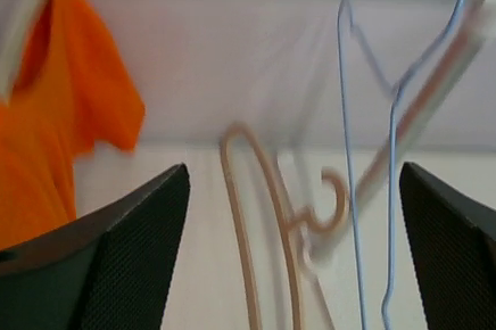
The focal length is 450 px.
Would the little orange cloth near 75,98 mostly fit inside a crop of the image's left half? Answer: yes
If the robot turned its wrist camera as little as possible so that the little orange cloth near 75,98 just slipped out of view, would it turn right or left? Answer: right
